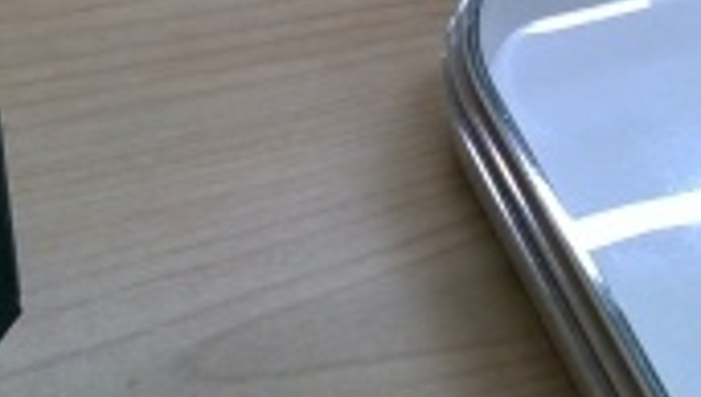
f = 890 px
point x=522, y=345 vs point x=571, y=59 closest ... point x=522, y=345
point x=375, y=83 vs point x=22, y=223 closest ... point x=22, y=223
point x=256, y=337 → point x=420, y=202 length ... 1.6 in
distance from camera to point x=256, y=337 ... 5.9 in
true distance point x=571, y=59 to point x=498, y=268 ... 2.0 in
